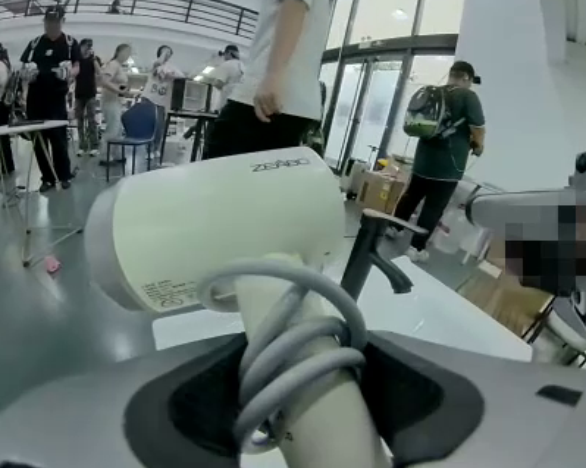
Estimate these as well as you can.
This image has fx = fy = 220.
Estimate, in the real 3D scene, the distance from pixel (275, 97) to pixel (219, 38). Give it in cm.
553.3 centimeters
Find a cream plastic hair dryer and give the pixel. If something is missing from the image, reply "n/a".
(228, 235)
